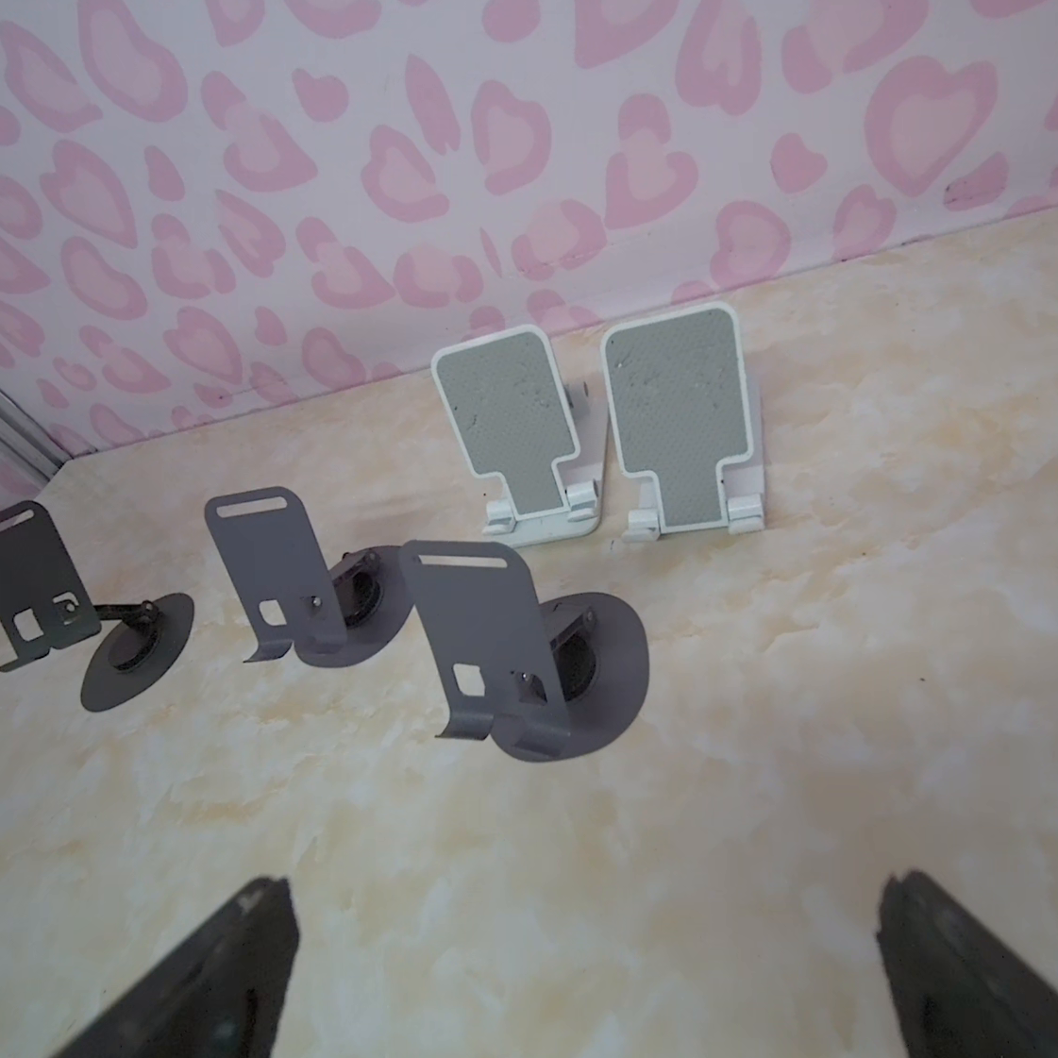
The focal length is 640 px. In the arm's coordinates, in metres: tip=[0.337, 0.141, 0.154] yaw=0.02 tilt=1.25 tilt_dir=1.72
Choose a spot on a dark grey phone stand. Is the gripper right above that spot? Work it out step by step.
Dark grey phone stand: pixel (545, 667)
Spot straight below the gripper: (740, 1054)
Gap right in the image ≈ -0.044 m
Gap up in the image ≈ 0.105 m
Image right, in the arm's axes = (cos(yaw), sin(yaw)) = (cos(0.02), sin(0.02)) = (1.000, 0.020)
Image up, in the arm's axes = (-sin(yaw), cos(yaw)) = (-0.020, 1.000)
Move = gap right × image right + gap up × image up = -0.044 × (1.000, 0.020) + 0.105 × (-0.020, 1.000) = (-0.046, 0.104) m
Target = tip + move = (0.337, 0.141) + (-0.046, 0.104) = (0.291, 0.245) m
Distance to move = √((-0.046)² + 0.104²) = 0.114 m
Lined up (within 0.02 m)? 0.114 ≥ 0.02, so no
